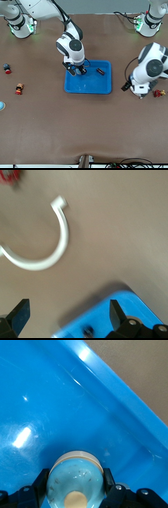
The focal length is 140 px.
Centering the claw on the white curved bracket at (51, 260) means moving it 4.7 cm to the left and 4.0 cm up.
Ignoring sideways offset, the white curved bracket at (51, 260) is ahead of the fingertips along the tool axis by 13.0 cm.
